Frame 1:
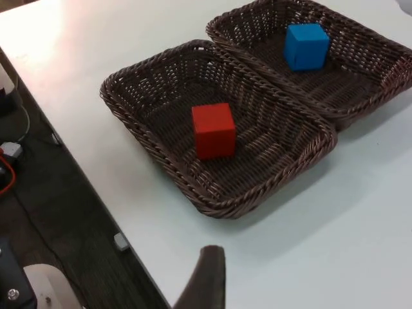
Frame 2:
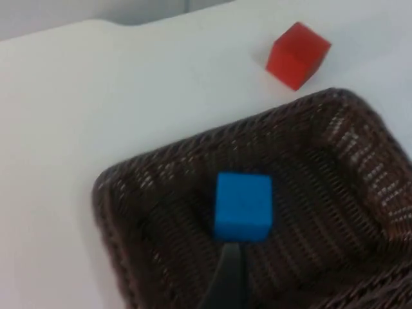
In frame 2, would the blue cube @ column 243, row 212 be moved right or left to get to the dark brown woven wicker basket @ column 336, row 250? right
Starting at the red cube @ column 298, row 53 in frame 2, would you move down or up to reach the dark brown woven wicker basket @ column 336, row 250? down
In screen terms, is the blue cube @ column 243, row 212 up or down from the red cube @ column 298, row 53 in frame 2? down
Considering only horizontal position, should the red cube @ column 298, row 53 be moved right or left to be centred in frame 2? left
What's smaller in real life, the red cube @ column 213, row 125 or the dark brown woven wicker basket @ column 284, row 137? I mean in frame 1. red cube
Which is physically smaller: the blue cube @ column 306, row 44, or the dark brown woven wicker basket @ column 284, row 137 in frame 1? blue cube
